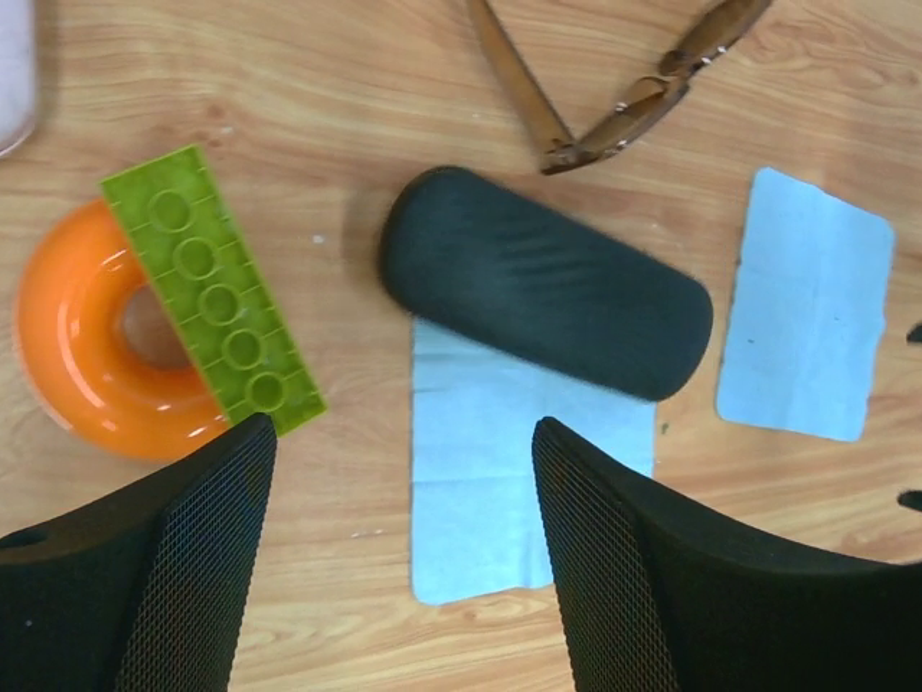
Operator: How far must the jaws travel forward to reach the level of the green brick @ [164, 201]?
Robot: Around 7.4 cm to go.
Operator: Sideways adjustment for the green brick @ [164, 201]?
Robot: Looks like 7.3 cm to the left.
